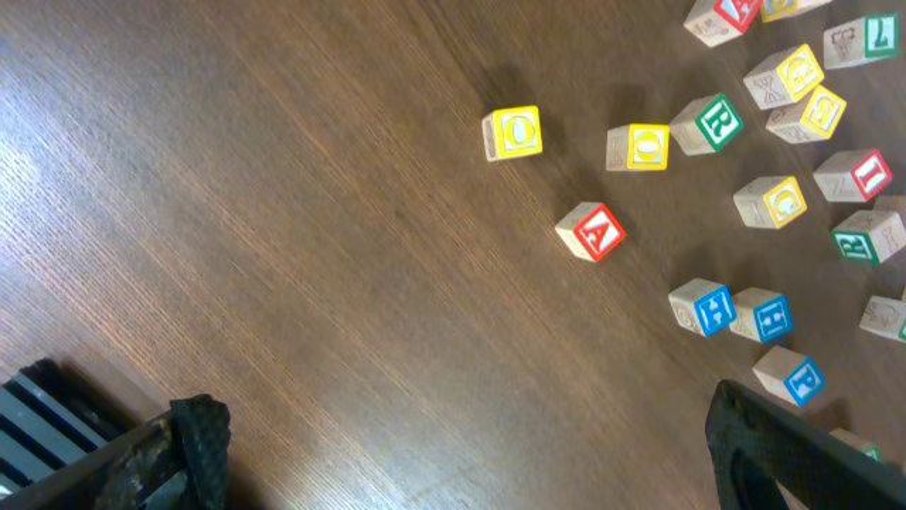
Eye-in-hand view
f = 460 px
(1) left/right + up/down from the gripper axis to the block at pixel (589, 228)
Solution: Right 9.3cm / down 4.9cm
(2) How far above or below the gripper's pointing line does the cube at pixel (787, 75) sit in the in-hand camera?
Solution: Up 4.5cm
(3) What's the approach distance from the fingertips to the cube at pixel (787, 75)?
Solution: 28.0cm
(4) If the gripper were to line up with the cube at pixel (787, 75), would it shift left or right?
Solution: Right
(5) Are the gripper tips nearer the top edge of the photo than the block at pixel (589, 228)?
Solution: No
